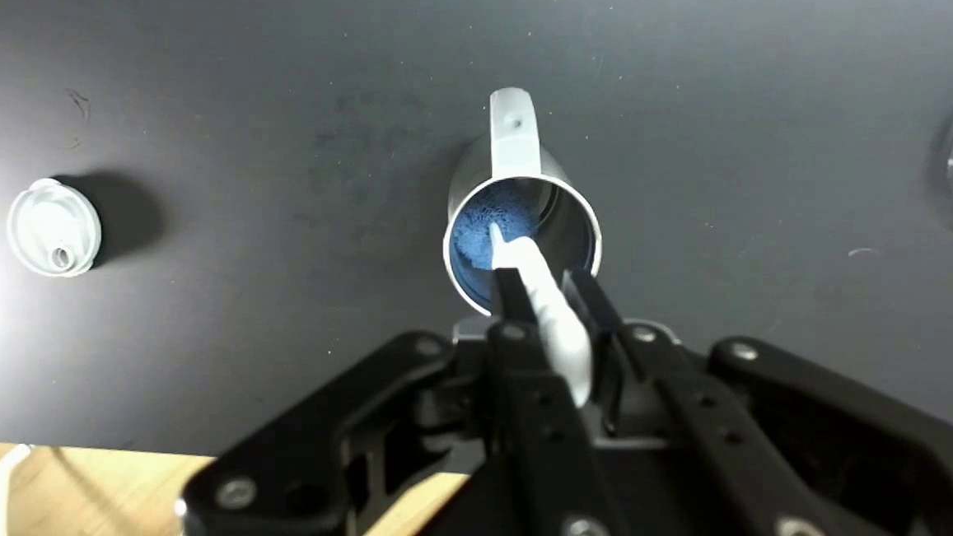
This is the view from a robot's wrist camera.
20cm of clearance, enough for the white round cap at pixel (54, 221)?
Yes

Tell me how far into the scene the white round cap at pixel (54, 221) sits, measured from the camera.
56.7cm or so.

